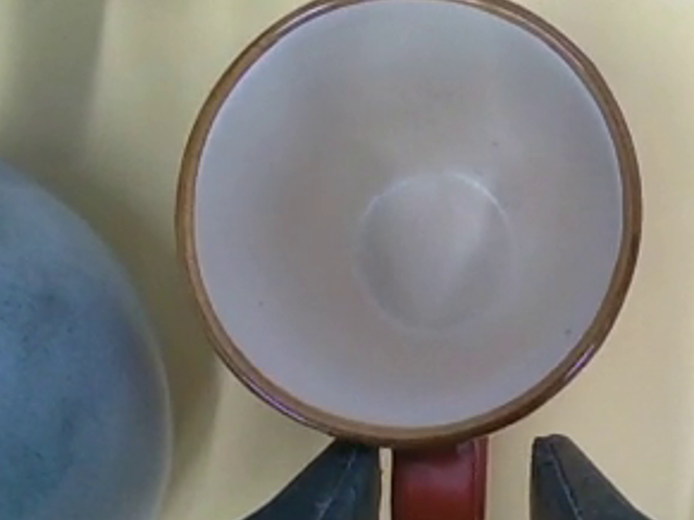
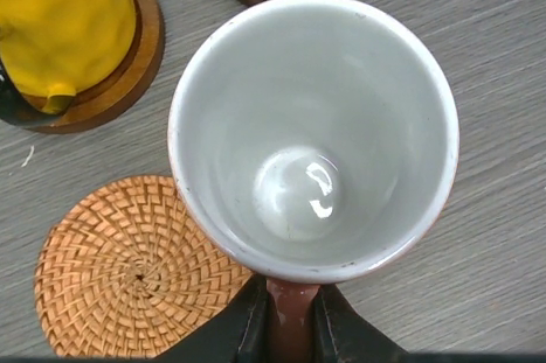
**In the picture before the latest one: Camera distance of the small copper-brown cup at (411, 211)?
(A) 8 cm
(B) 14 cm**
(B)

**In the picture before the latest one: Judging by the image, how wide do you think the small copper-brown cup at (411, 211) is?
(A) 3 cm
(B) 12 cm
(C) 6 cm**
(C)

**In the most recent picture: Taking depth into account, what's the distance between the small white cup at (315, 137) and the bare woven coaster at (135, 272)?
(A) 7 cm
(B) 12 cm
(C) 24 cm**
(B)

